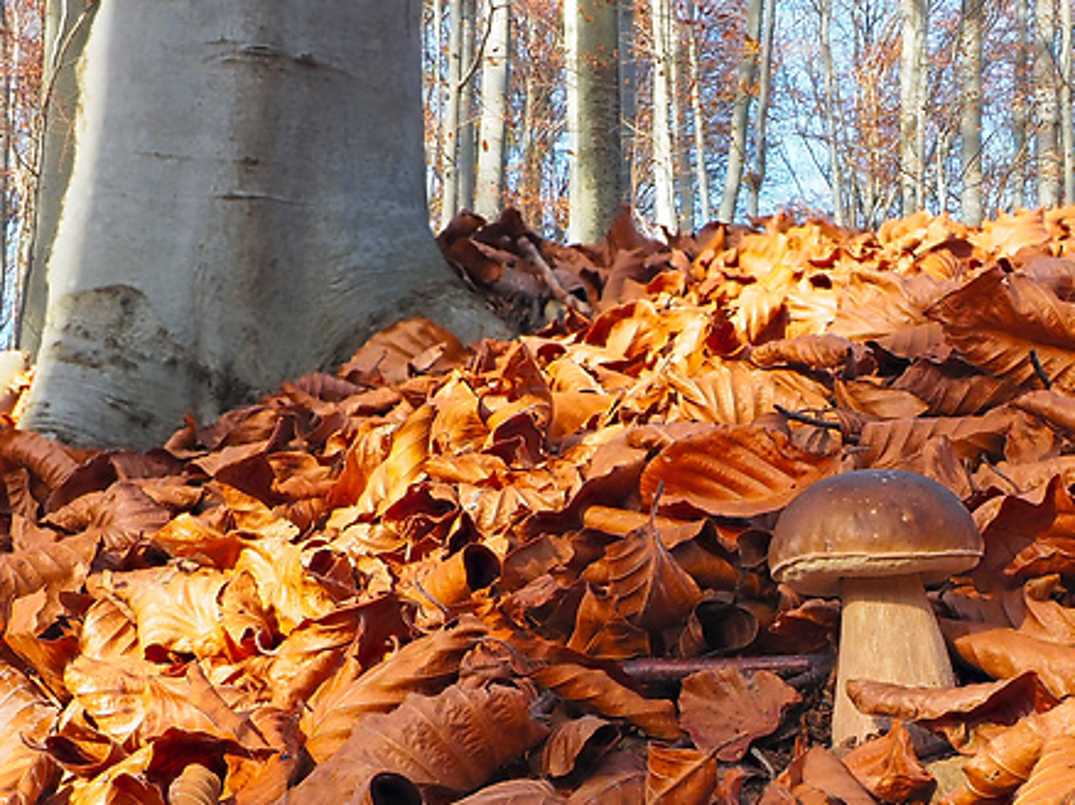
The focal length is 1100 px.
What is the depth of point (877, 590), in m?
1.251
